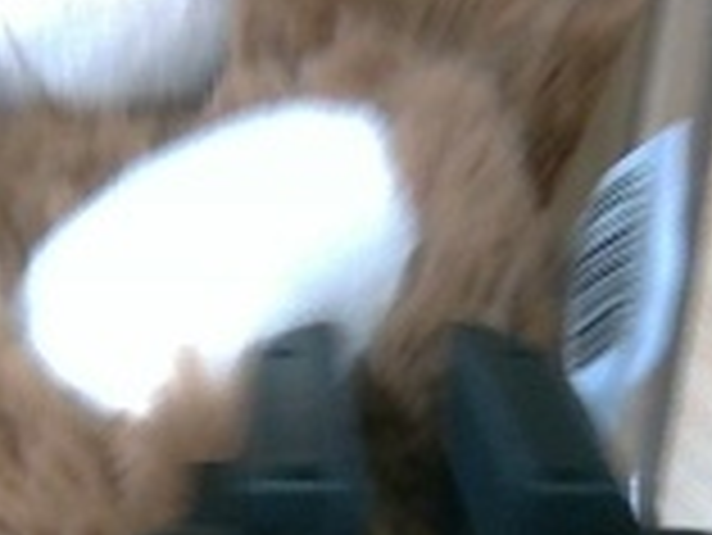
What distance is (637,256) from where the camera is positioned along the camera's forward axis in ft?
0.362

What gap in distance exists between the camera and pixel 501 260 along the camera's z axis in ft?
0.403

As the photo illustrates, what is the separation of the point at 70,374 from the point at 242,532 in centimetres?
4.0

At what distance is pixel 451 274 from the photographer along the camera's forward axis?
11.5cm

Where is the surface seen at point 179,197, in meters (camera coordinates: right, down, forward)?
(-0.021, -0.008, 0.114)

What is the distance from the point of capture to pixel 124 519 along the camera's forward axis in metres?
0.086

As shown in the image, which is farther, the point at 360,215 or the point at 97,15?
the point at 97,15

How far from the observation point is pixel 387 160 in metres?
0.120

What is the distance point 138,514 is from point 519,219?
6.3cm

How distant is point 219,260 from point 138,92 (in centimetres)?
5.2

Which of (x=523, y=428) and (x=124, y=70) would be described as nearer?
(x=523, y=428)

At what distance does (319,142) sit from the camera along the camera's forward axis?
0.391 ft

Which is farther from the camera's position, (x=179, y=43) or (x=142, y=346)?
(x=179, y=43)

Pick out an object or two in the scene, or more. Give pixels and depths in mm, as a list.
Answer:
- white barcode tag [632, 269]: 108 mm

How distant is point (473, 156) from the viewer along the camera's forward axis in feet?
0.405

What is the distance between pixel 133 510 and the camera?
8.5 centimetres

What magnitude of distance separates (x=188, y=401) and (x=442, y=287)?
33 millimetres

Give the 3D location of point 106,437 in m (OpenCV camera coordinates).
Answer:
(-0.025, 0.017, 0.097)
